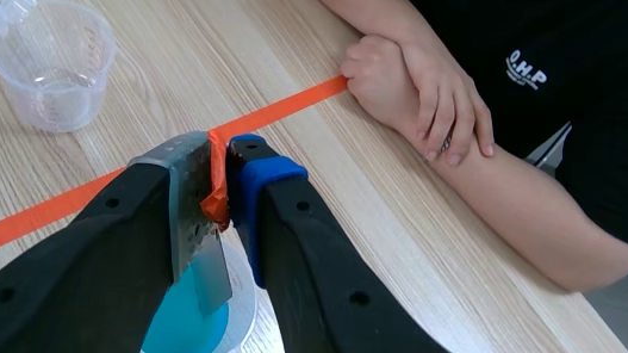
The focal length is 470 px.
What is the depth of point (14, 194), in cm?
38.4
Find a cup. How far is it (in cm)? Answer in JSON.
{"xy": [51, 48], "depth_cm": 41.9}
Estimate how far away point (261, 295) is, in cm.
40.9
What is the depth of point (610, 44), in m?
0.465
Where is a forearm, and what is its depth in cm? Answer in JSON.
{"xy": [530, 211], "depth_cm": 48.3}
